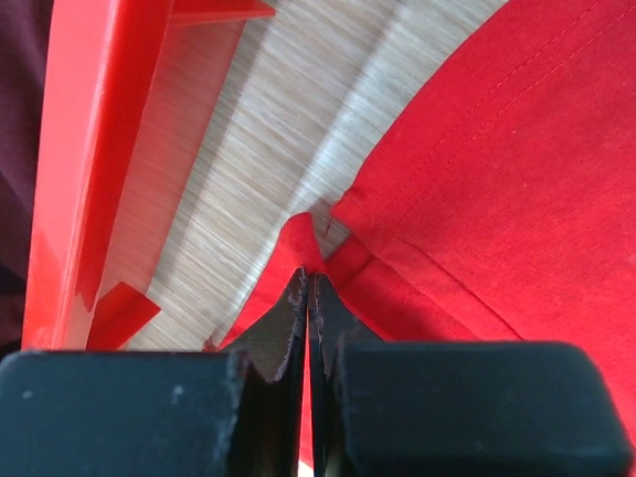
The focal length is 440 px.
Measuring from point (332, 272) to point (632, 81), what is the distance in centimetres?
10.7

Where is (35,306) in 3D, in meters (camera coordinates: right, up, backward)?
(-0.076, -0.018, -0.117)

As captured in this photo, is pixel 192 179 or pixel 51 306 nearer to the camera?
pixel 51 306

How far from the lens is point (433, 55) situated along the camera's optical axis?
12.2 cm

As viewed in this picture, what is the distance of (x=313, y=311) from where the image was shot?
11.0 centimetres

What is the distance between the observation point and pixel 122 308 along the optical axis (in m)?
0.195

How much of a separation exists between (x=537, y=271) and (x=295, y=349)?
0.306ft

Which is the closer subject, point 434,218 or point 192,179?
point 434,218

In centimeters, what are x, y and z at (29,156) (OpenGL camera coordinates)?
(-9.3, 2.7, -13.9)

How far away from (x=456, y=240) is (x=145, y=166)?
0.102 meters

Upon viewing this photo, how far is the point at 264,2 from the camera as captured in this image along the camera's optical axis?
0.404ft

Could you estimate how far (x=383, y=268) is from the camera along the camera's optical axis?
0.519ft

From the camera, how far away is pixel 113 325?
188 millimetres

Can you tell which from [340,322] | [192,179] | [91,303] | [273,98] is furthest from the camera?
[192,179]

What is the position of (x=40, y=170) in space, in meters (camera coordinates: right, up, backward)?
(-0.058, 0.014, -0.090)

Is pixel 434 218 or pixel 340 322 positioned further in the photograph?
pixel 434 218

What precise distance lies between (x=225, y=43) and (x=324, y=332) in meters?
0.094

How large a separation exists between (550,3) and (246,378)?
118 mm

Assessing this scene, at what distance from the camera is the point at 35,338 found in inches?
4.93

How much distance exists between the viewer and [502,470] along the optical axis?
2.9 cm

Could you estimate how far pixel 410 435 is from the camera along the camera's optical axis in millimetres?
31

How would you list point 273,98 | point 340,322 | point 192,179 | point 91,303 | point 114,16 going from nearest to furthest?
point 114,16 < point 340,322 < point 91,303 < point 273,98 < point 192,179

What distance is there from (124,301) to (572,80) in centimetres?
19.0
